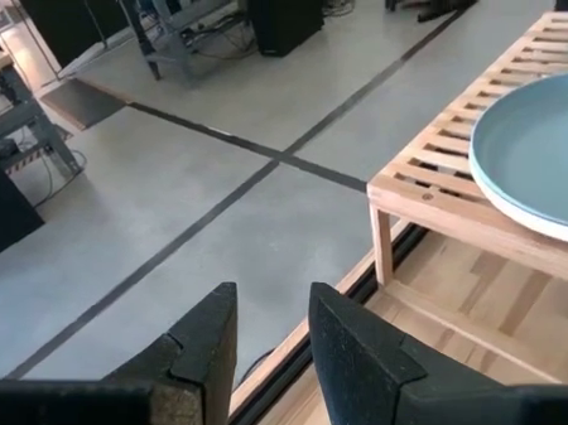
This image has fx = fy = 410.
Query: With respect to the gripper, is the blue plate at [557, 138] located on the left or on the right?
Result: Right.
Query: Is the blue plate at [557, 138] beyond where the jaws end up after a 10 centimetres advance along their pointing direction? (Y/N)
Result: Y.
